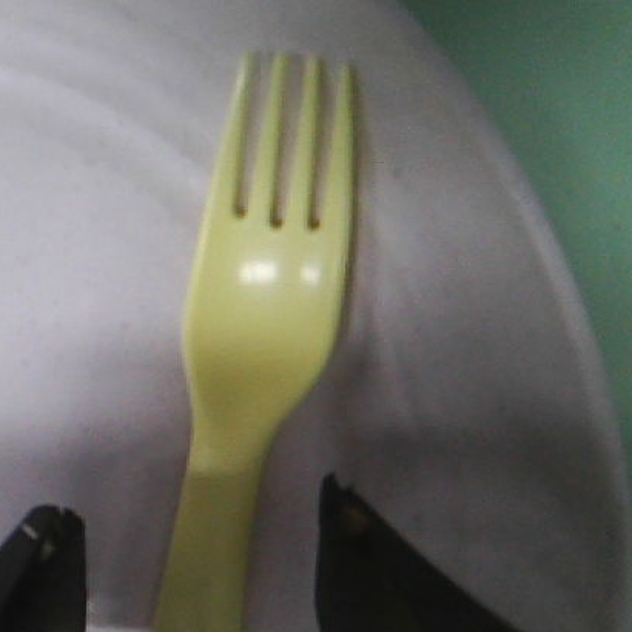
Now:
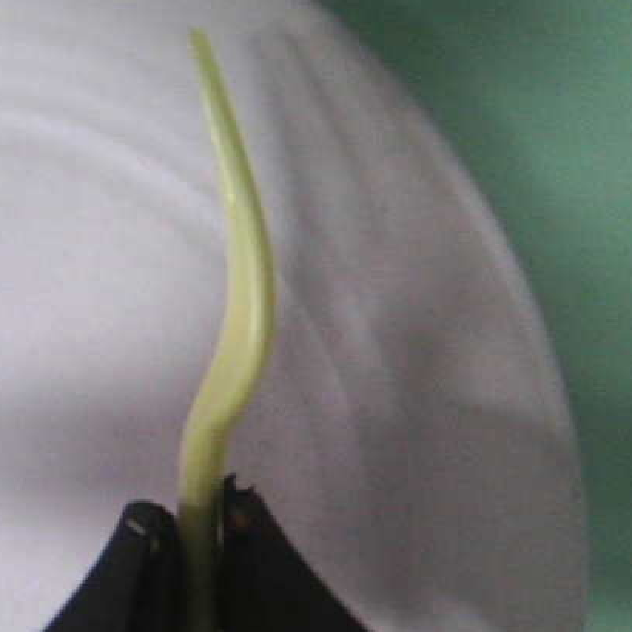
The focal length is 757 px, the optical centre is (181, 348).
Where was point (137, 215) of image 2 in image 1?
[114, 182]
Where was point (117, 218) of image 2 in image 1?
[91, 185]
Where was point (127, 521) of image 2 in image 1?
on the gripper
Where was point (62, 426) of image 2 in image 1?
[27, 419]
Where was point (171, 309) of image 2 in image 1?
[151, 288]
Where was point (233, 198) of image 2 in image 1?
[221, 162]
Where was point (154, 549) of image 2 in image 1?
on the gripper
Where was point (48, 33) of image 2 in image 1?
out of view
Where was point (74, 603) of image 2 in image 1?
on the gripper
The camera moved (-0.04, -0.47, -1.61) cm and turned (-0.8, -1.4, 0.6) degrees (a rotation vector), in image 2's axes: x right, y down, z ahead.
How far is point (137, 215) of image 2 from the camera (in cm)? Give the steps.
Match in image 1: (114, 182)
Lens distortion: small
With the camera's turn undone = (114, 182) rotated by (0.8, 1.4, -0.6) degrees = (131, 172)
Shift in y = 172 - 215 = -43 px
Pixels from centre = 172 - 348 = -176 px
Depth = (focal length × move down - pixels from centre × move ahead) / shift = (757 × (-0.47) - (-176) × (-1.61)) / (-43) = (-355.79 - 283.36) / (-43) = -639.15 / (-43) = 14.9 cm
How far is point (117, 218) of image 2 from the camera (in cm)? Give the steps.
Match in image 1: (91, 185)
Lens distortion: small
With the camera's turn undone = (91, 185) rotated by (0.8, 1.4, -0.6) degrees = (108, 175)
Shift in y = 175 - 218 = -43 px
Pixels from centre = 175 - 348 = -173 px
Depth = (focal length × move down - pixels from centre × move ahead) / shift = (757 × (-0.47) - (-173) × (-1.61)) / (-43) = (-355.79 - 278.53) / (-43) = -634.32 / (-43) = 14.8 cm
